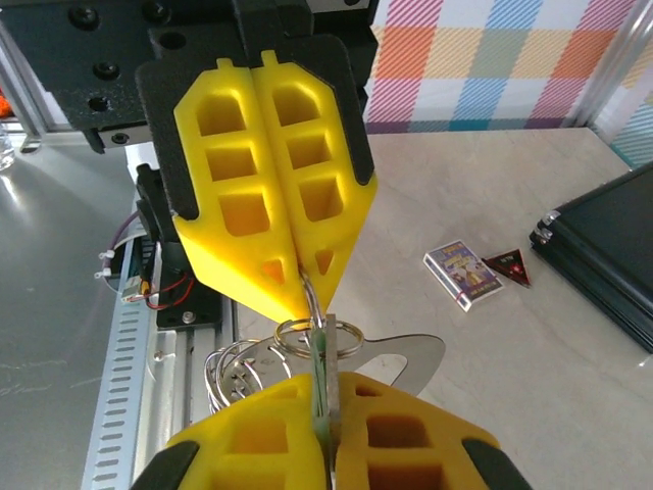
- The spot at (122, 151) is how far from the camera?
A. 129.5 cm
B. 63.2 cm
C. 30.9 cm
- B. 63.2 cm
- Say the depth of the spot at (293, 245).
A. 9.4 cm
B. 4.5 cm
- A. 9.4 cm
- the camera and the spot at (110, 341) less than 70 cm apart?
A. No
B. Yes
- B. Yes
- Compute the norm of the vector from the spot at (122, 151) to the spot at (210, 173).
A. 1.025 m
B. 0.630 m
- B. 0.630 m
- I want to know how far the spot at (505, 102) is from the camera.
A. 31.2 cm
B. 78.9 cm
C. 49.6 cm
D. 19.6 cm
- B. 78.9 cm
